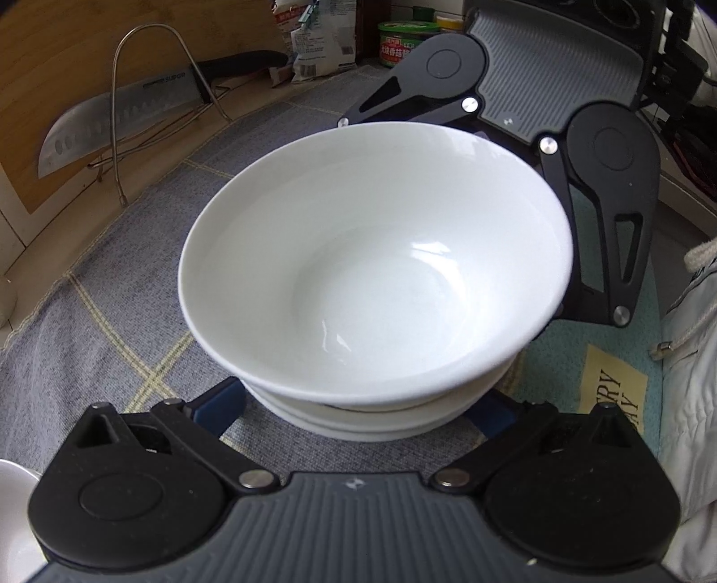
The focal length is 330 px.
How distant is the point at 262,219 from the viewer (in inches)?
4.64

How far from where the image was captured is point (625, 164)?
0.283ft

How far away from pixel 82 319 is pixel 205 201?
13.0 centimetres

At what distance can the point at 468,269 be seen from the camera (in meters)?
0.12

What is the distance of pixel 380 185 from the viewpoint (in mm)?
132

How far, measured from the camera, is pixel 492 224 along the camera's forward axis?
106mm

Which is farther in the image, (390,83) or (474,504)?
(390,83)

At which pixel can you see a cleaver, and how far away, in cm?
[122,121], 20.9 cm

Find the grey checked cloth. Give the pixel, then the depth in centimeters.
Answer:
(113, 277), 19.2 centimeters

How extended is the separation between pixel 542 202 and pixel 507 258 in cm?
2.3

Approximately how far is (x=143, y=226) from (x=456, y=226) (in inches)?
9.19

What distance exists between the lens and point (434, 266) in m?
0.12

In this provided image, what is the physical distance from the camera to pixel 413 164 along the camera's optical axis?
123 millimetres

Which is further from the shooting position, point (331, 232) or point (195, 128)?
point (195, 128)

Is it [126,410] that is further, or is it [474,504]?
[126,410]

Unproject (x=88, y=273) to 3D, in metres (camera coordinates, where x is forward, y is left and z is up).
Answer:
(0.194, 0.203, 0.021)

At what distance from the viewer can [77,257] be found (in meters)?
0.21

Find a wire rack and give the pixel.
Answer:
(134, 94)

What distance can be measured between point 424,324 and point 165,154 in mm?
326

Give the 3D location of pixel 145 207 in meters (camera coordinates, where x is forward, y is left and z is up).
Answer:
(0.233, 0.176, 0.078)
